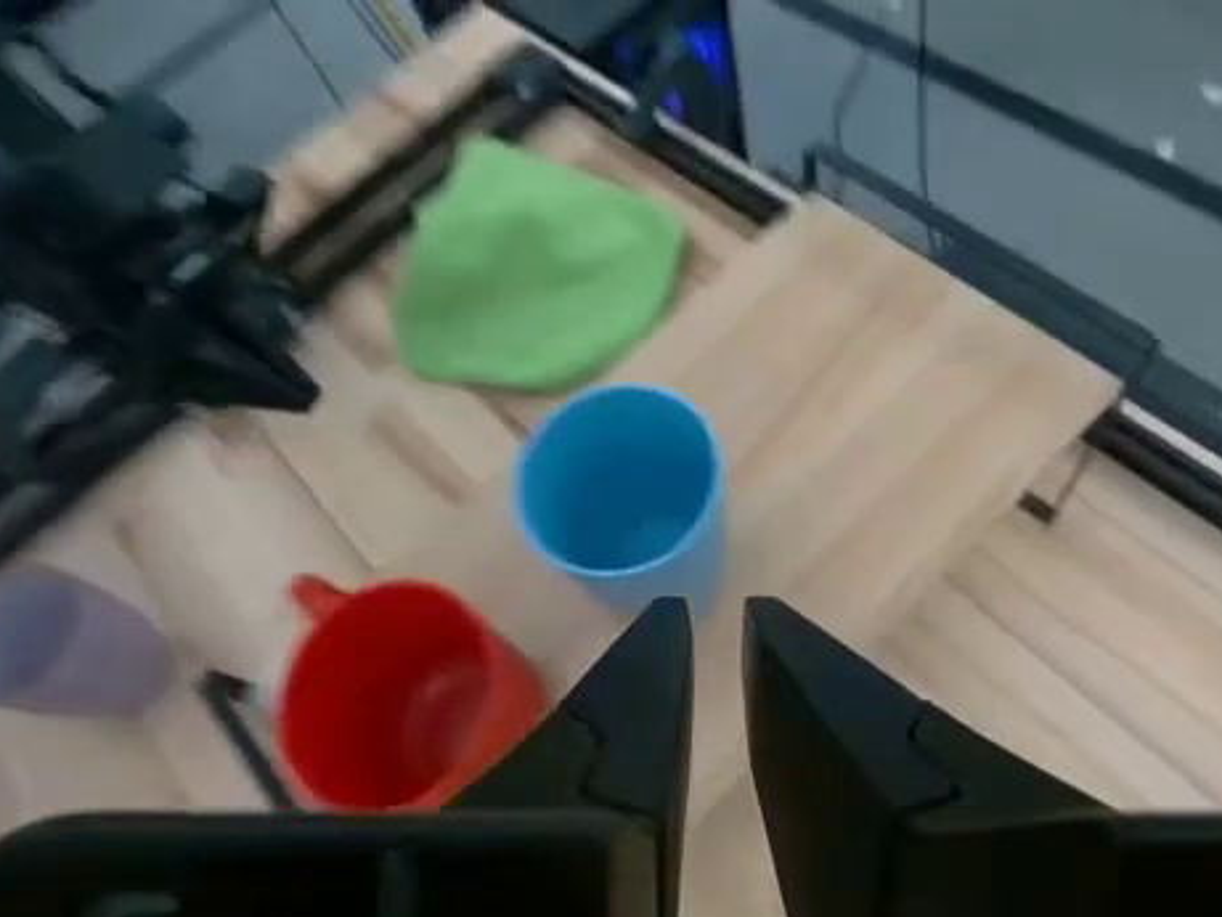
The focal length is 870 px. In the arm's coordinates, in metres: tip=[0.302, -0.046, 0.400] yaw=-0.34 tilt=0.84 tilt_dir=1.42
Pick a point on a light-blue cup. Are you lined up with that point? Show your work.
Light-blue cup: pixel (618, 467)
Where the gripper would land, going straight down: (826, 848)
Gap right in the picture ≈ -0.066 m
Gap up in the picture ≈ 0.134 m
Picture right, in the arm's axes = (cos(yaw), sin(yaw)) = (cos(-0.34), sin(-0.34)) = (0.943, -0.333)
Picture up, in the arm's axes = (-sin(yaw), cos(yaw)) = (0.333, 0.943)
Move = gap right × picture right + gap up × picture up = -0.066 × (0.943, -0.333) + 0.134 × (0.333, 0.943) = (-0.018, 0.148) m
Goal = tip + move = (0.302, -0.046) + (-0.018, 0.148) = (0.284, 0.102) m
Length of the move = √((-0.018)² + 0.148²) = 0.149 m
Lined up (within 0.02 m)? 0.149 ≥ 0.02, so no
